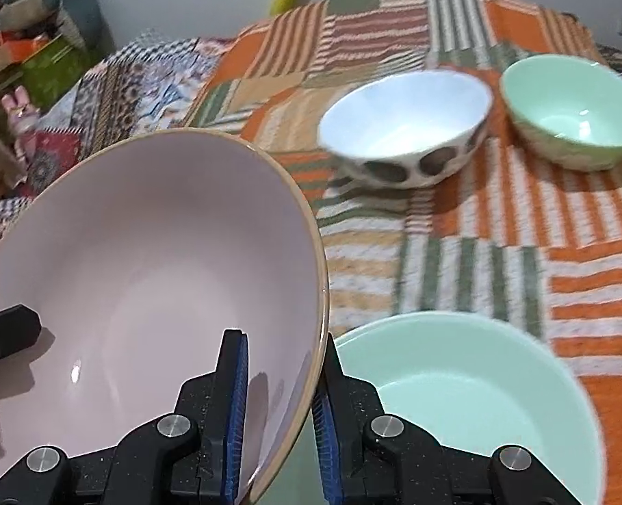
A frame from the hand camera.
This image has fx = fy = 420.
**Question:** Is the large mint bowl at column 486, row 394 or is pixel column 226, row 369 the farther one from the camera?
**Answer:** the large mint bowl at column 486, row 394

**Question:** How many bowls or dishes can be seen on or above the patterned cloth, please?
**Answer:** There are four bowls or dishes in view.

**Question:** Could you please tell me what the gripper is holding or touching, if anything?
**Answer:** The gripper is holding the rim of a pale pink bowl with a tan edge.

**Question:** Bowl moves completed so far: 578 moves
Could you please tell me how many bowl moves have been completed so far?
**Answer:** So far, 578 moves have been completed.

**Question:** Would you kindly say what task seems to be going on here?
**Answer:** The gripper seems to be picking up or moving dishes, perhaps to sort or stack them.

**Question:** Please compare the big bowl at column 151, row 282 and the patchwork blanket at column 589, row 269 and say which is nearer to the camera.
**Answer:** the big bowl

